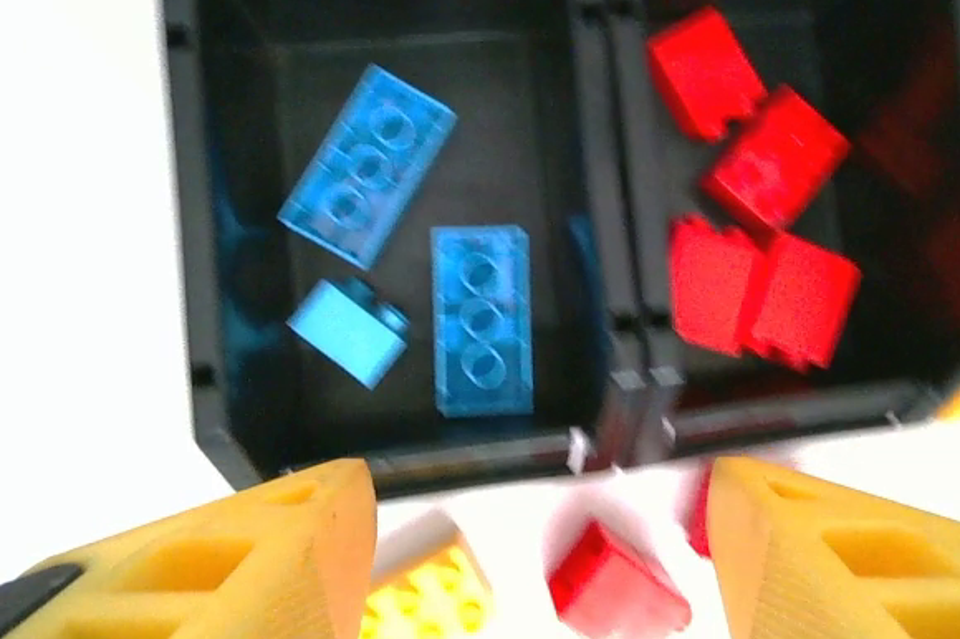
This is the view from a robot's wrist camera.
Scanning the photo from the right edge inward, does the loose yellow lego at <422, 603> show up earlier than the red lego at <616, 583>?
no
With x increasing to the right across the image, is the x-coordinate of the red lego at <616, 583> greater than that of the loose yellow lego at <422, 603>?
yes
